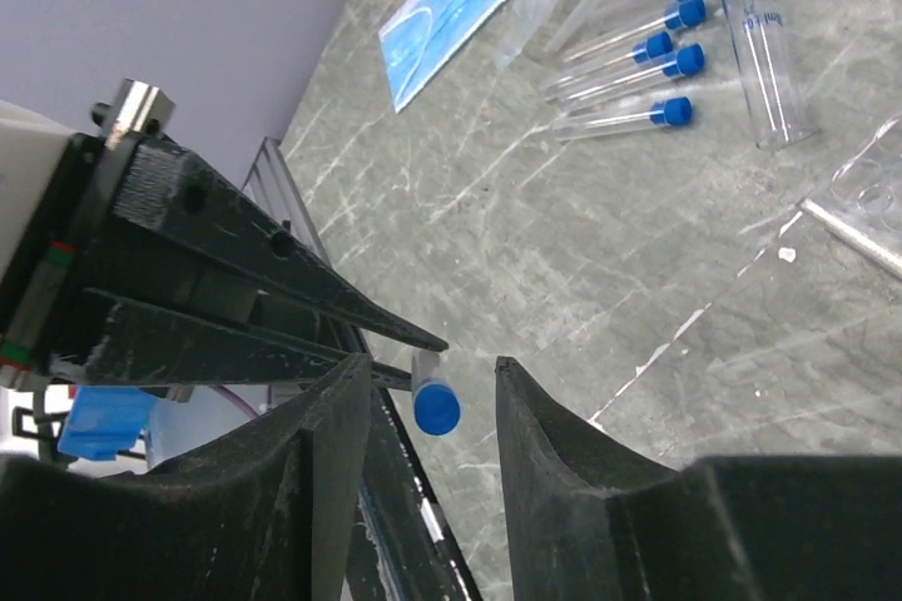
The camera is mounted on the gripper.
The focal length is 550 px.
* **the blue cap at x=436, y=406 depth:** 15.0 cm.
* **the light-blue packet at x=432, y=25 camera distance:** 44.3 cm.
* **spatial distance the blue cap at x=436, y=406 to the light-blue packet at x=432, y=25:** 38.7 cm.
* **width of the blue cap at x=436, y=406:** 1.3 cm.
